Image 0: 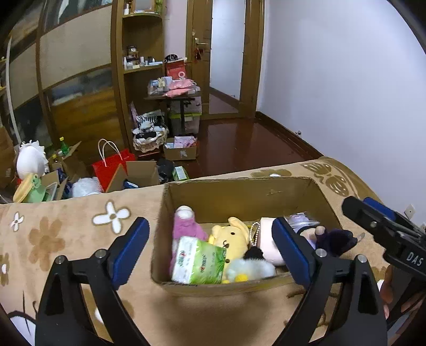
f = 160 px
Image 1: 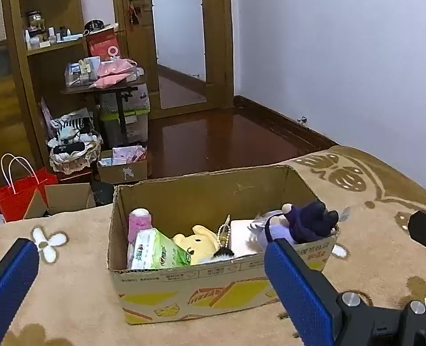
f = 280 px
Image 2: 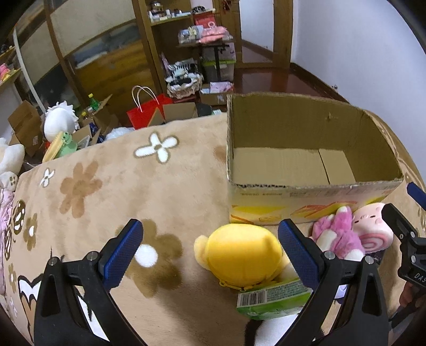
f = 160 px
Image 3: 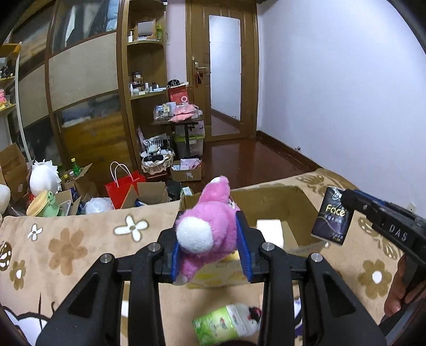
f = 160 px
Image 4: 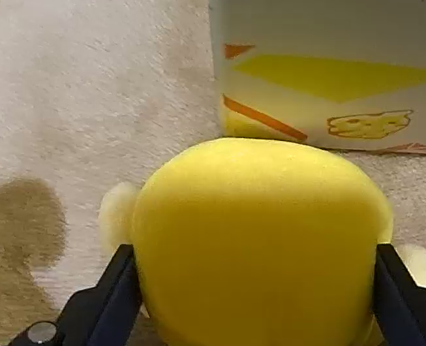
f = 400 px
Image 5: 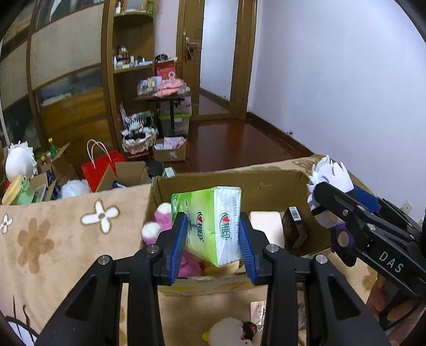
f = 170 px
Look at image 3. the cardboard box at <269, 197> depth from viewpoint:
31.9 centimeters.
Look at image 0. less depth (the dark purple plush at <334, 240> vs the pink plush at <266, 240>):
The dark purple plush.
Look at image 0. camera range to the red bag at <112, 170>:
69.6 centimeters.
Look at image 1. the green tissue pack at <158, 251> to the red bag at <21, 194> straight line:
72.7 centimeters.
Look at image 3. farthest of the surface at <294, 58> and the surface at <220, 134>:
The surface at <220, 134>.
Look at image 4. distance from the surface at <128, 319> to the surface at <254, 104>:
7.0 centimeters.
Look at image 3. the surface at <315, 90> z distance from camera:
113.0 centimeters.
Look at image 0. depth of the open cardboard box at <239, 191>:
25.1 centimeters.
